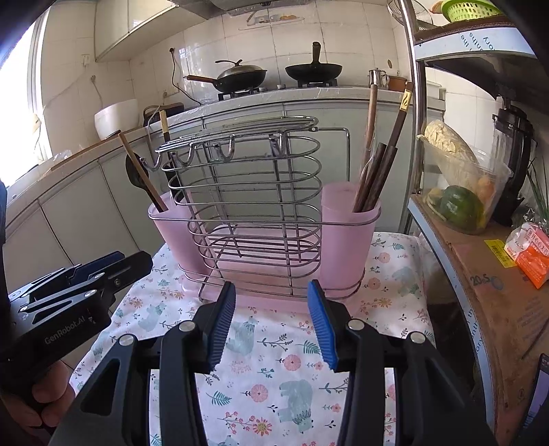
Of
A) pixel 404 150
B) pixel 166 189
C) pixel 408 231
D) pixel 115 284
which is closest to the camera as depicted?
pixel 115 284

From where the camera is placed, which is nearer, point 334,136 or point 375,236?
point 375,236

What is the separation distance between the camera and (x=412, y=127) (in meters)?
0.380

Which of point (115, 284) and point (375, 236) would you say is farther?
point (375, 236)

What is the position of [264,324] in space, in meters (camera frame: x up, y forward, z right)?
(-0.125, 0.272, -0.013)

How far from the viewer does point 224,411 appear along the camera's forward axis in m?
0.172

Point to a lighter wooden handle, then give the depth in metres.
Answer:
(371, 116), 0.169 metres

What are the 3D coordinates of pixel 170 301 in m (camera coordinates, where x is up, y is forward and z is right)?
(-0.116, 0.318, -0.175)

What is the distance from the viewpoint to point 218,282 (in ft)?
0.978

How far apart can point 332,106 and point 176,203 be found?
2.664 feet

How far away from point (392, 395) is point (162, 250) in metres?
0.490

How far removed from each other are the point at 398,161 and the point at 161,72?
1779 millimetres

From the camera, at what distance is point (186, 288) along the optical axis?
1.000ft

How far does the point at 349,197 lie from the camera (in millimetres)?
197

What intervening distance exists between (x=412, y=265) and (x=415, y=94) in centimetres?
38.9

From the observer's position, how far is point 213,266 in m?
0.306

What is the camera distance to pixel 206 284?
29.9cm

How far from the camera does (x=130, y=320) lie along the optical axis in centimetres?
28.5
